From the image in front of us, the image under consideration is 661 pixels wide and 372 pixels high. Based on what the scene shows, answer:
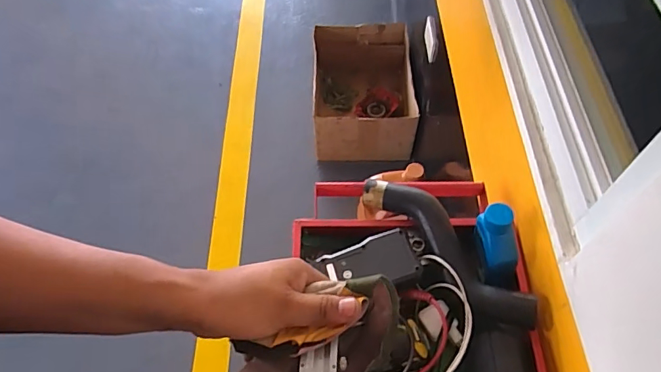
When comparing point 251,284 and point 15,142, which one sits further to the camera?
point 15,142

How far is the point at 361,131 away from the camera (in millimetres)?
1524

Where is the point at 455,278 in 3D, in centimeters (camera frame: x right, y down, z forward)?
(17.0, 12.5, 63.1)

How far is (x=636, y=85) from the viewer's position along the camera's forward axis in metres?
1.200

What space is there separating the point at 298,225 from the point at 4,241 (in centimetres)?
43.5

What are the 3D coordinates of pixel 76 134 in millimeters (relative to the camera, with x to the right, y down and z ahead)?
(-1156, -235, 2128)

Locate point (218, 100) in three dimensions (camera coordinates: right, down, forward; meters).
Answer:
(-0.463, -0.353, 1.937)

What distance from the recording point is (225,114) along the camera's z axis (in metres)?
1.935

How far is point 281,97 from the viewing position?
1.852 m

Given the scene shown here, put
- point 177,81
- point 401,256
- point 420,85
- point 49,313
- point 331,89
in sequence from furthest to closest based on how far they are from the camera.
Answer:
point 177,81, point 331,89, point 420,85, point 401,256, point 49,313

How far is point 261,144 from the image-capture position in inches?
69.23

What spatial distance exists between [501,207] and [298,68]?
1.418m

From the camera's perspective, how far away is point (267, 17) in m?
2.172

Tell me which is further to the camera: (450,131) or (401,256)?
(450,131)

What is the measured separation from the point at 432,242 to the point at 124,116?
6.022 feet

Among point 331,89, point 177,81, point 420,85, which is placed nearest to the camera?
point 420,85

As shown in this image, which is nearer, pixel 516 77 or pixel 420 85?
pixel 516 77

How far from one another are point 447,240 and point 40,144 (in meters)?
2.083

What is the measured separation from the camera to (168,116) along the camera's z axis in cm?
202.9

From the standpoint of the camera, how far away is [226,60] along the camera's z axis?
6.562 ft

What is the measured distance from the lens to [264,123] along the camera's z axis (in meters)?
1.807

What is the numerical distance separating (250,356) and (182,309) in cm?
7.0

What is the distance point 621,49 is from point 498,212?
81.0 cm
